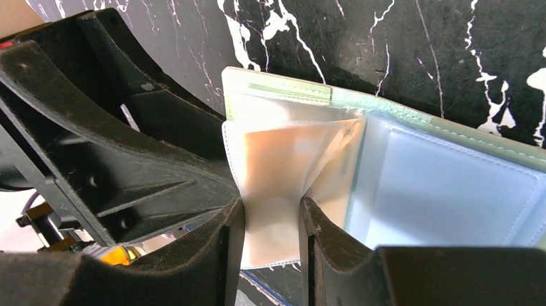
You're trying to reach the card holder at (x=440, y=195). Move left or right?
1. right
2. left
1.
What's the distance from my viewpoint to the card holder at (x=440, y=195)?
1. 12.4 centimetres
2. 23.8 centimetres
1.
